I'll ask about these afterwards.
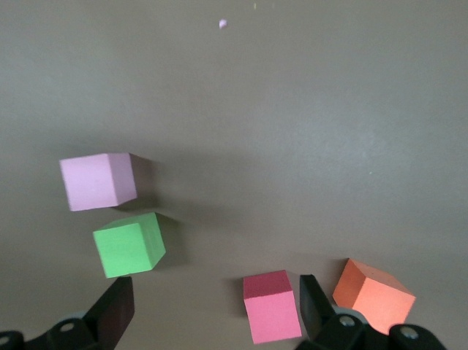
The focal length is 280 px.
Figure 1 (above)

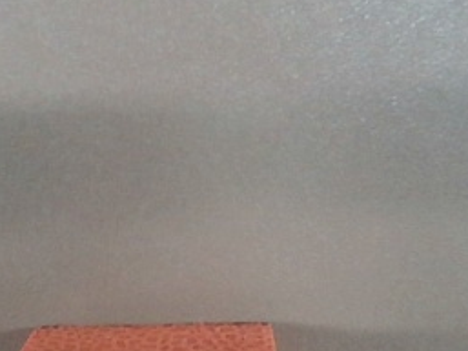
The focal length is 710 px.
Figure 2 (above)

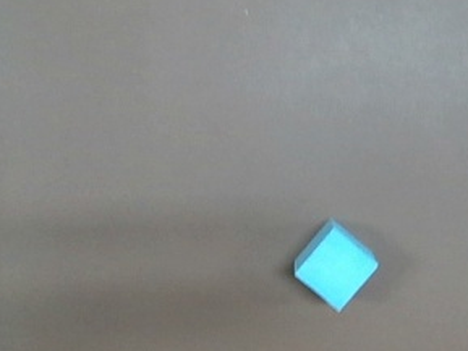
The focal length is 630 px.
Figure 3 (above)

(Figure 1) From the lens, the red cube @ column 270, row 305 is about 0.336m away.
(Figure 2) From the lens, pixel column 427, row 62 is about 0.173m away.
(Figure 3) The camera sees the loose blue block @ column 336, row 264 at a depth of 0.604m.
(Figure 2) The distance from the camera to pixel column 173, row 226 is 0.172m.
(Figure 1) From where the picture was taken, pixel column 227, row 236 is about 0.388m away.
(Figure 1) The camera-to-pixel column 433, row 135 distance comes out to 0.358m.
